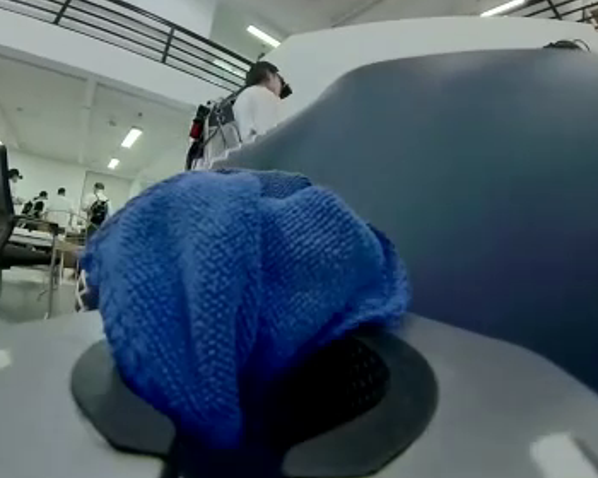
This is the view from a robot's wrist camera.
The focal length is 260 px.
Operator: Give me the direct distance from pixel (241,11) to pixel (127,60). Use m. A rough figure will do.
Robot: about 3.04 meters
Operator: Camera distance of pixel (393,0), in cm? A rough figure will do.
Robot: about 406 centimeters
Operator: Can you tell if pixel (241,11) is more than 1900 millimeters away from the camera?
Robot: yes
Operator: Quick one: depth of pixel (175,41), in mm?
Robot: about 2822 millimeters
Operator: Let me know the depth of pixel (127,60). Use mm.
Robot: about 2201 millimeters
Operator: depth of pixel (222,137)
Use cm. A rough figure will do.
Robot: about 90 centimeters
